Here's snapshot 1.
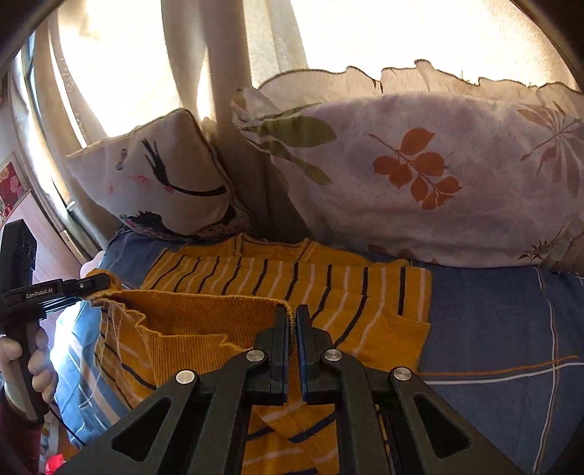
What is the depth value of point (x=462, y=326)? 181 millimetres
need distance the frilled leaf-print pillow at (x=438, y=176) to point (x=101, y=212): 769 millimetres
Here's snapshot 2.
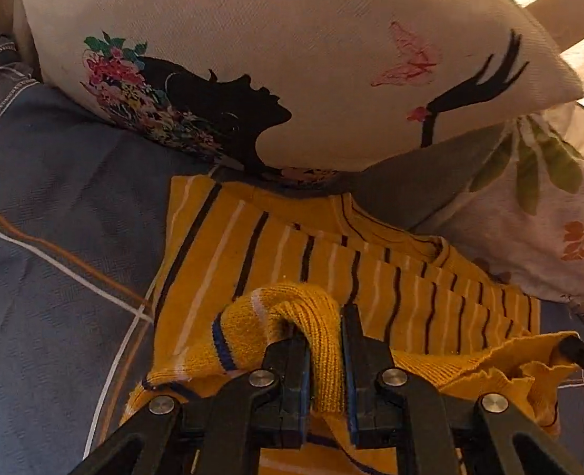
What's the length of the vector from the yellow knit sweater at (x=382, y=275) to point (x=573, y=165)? 213 millimetres
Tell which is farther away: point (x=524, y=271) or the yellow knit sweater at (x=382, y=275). Point (x=524, y=271)
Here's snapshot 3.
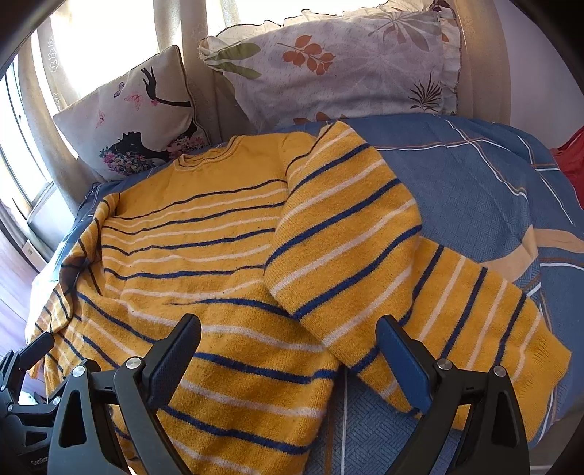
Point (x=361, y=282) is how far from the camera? 134 millimetres
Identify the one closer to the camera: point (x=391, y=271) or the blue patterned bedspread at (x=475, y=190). Point (x=391, y=271)
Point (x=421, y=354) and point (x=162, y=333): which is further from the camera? Point (x=162, y=333)
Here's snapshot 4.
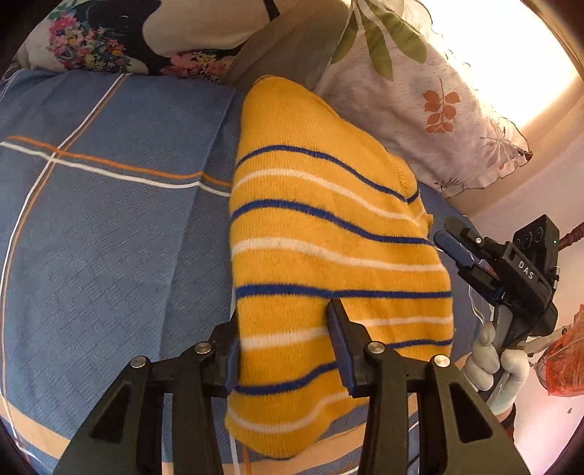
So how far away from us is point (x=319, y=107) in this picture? 168 millimetres
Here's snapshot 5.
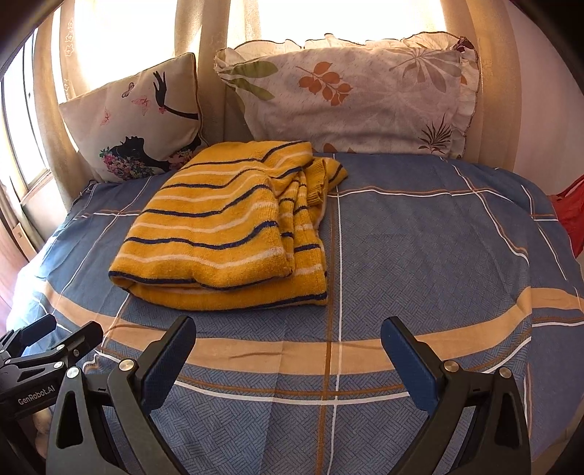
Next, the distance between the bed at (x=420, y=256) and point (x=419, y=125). 283 millimetres
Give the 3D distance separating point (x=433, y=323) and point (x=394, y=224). 120 millimetres
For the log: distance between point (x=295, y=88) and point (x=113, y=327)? 418 millimetres
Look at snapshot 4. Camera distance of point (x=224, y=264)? 141 millimetres
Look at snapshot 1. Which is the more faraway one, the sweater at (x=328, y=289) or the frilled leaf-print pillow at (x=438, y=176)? The sweater
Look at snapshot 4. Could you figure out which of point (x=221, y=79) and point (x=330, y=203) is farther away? Point (x=221, y=79)
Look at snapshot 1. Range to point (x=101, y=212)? 490 millimetres
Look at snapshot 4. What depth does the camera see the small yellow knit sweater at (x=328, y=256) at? 120 millimetres
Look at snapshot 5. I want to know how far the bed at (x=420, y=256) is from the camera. 196 millimetres
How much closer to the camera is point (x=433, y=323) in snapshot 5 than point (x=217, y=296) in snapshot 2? 42 millimetres
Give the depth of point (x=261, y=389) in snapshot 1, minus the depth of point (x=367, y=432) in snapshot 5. -38 millimetres
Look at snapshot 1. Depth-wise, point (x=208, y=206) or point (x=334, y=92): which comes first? Point (x=334, y=92)
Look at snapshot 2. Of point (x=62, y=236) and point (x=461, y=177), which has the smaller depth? Point (x=62, y=236)
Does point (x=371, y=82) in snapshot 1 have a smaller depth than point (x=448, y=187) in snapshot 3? Yep
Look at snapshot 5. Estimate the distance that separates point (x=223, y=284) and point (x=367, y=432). 149 millimetres
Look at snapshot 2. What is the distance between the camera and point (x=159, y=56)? 152 millimetres
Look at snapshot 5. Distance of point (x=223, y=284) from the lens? 165 millimetres
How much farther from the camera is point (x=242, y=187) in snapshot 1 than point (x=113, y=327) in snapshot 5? 180 millimetres
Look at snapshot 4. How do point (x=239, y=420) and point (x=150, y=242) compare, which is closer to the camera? Point (x=239, y=420)
